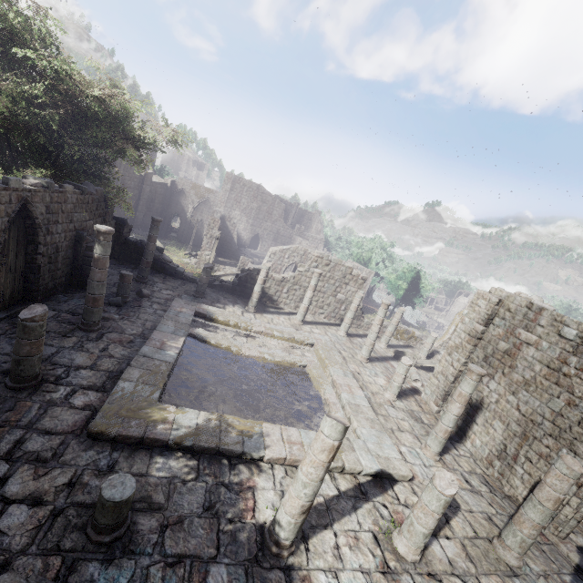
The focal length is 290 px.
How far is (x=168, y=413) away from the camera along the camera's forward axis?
823cm

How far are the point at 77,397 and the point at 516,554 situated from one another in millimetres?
12747

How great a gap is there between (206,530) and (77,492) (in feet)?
8.98

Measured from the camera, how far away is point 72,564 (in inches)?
193

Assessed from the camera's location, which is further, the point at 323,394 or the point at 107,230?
the point at 323,394

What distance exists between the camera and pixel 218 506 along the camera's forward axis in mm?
6629

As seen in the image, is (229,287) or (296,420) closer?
(296,420)

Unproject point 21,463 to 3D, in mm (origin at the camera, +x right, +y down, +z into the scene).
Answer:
(-5650, 3592, 6098)

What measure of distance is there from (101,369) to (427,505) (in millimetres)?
9966

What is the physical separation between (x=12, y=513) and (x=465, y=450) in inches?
594

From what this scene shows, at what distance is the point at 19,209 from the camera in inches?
384

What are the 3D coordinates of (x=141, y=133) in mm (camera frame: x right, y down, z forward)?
(-8586, -9056, 16703)

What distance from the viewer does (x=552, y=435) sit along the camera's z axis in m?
10.3

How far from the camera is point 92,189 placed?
13836 millimetres

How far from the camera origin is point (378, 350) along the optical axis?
21.2 m

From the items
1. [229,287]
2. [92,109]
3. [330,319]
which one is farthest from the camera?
[330,319]

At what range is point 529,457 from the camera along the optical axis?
35.3 feet

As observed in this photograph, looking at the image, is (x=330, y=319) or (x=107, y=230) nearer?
(x=107, y=230)

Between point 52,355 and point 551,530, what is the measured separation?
17.2 m

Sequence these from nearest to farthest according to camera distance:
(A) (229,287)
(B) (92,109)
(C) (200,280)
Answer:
(B) (92,109)
(C) (200,280)
(A) (229,287)

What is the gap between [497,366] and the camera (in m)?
12.8

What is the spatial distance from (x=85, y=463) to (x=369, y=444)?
8.33 m

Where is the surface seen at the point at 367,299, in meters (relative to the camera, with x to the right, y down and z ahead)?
(15.09, 1.54, 57.81)
